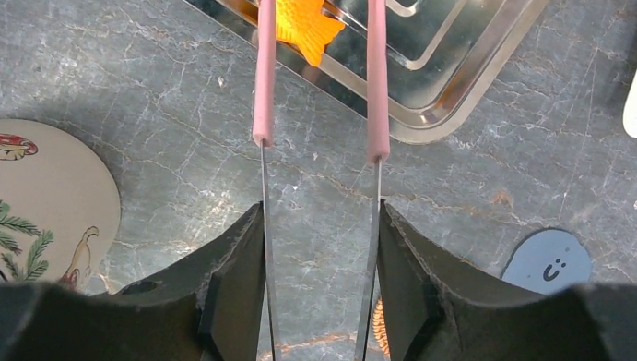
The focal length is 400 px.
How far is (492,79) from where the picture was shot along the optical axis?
0.246 meters

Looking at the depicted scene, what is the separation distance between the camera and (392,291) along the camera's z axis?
112mm

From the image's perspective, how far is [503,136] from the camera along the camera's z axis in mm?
273

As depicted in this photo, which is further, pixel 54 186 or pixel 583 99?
pixel 583 99

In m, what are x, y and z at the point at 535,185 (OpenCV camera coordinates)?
(0.161, 0.003, 0.290)

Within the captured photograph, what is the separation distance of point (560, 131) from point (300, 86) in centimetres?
19.0

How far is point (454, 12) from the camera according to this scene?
0.238 m

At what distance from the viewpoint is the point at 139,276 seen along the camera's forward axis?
0.262 metres

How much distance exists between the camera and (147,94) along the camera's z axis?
0.226 meters

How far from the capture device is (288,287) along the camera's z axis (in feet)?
0.929

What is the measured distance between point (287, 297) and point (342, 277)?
0.042m

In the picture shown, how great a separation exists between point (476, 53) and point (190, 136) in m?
0.184

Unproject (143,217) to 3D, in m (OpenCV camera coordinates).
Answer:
(-0.108, 0.023, 0.249)

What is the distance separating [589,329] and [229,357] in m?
0.072

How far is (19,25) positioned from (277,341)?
0.250 metres

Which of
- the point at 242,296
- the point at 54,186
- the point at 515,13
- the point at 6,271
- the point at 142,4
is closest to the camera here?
the point at 242,296

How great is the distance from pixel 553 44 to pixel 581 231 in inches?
5.96

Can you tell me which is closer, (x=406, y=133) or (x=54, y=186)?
(x=54, y=186)

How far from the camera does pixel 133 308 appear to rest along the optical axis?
1.77 inches

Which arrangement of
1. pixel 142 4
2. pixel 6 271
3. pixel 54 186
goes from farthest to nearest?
pixel 142 4 > pixel 54 186 > pixel 6 271

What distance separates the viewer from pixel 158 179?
9.57 inches

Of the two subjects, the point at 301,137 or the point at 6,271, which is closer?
the point at 6,271

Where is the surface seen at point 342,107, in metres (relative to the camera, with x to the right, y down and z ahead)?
(0.015, -0.045, 0.247)
